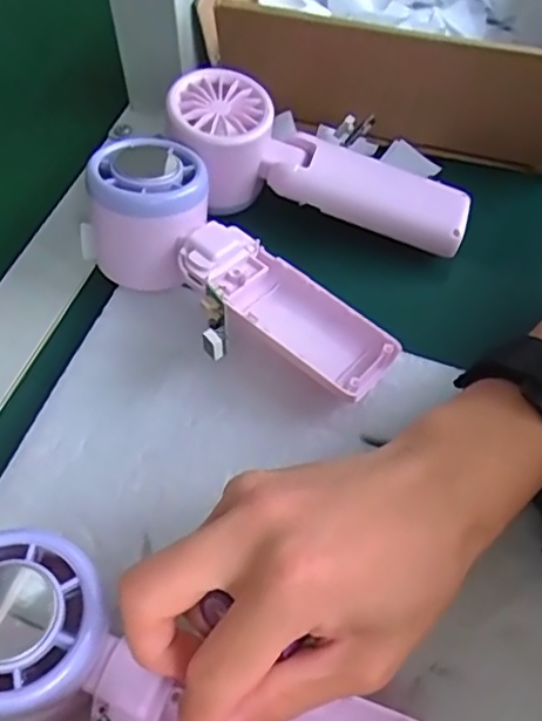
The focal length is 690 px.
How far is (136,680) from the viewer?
22.2 cm

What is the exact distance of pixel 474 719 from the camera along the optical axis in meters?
0.25

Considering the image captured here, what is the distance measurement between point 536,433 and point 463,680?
97mm

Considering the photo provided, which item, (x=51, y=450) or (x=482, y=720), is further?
(x=51, y=450)

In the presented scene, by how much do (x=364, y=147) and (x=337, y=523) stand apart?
272 mm

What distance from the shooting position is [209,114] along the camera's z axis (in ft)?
1.13

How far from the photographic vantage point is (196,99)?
35.1 centimetres

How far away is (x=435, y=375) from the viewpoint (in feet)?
1.05

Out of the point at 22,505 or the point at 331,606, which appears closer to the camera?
the point at 331,606

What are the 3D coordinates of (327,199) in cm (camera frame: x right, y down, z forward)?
(2.9, -8.3, 35.6)

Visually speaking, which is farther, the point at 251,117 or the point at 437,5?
the point at 437,5

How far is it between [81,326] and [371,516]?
18.9cm

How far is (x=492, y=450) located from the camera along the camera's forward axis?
0.804ft

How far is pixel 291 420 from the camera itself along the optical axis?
0.31 metres

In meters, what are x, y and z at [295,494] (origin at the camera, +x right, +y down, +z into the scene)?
(0.008, 0.042, 0.214)

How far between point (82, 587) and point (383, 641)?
3.81 inches

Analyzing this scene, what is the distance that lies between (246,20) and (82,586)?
0.29 m

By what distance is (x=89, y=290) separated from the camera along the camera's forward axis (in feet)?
1.16

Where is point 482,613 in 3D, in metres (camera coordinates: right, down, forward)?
(0.084, 0.100, 0.268)

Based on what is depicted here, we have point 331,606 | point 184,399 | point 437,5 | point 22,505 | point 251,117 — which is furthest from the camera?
point 437,5

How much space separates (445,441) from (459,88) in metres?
0.22

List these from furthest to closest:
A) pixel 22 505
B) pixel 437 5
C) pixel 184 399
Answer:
1. pixel 437 5
2. pixel 184 399
3. pixel 22 505

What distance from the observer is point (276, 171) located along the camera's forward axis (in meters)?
0.36
